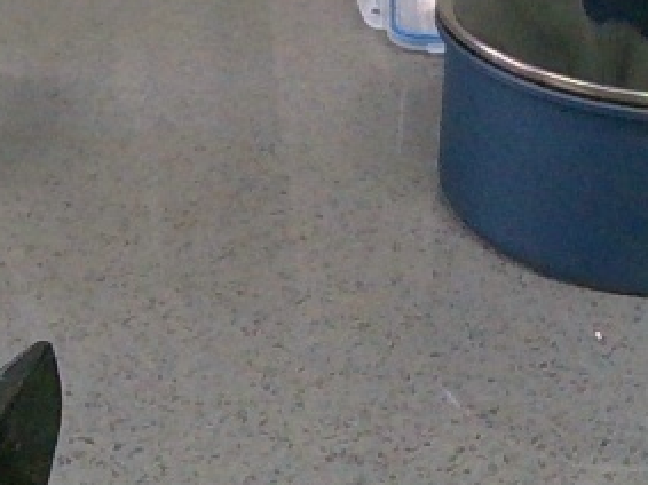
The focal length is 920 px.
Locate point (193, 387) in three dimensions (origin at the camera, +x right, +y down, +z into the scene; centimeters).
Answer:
(-4.3, 4.7, 30.4)

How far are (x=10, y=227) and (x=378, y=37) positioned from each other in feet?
0.835

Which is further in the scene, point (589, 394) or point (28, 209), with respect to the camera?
point (28, 209)

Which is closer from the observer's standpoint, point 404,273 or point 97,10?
point 404,273

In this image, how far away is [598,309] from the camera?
332 millimetres

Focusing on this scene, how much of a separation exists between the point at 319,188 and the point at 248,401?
5.09 inches

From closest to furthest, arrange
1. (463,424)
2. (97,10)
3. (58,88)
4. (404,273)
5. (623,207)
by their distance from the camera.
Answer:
(463,424) → (623,207) → (404,273) → (58,88) → (97,10)

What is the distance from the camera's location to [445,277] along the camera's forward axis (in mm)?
350

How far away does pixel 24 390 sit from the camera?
0.301 feet

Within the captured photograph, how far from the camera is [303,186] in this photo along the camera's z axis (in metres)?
0.404

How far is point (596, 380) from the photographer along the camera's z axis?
30.3cm

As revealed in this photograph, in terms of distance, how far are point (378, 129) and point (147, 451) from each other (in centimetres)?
21.9

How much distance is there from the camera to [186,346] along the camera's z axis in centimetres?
32.1

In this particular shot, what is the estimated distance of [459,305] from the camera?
0.336 m

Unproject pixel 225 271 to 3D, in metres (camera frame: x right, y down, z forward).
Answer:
(-0.038, 0.011, 0.355)

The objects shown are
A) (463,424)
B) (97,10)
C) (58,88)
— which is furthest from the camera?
(97,10)

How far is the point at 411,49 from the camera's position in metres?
0.524

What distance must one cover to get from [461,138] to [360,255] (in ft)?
0.199

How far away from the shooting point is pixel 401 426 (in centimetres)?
28.9

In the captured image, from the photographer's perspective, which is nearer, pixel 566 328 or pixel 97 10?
pixel 566 328

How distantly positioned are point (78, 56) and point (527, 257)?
306 mm

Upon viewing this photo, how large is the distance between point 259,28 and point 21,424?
0.488 m

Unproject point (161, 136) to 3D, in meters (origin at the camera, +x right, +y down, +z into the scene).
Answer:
(-0.079, -0.052, 0.444)
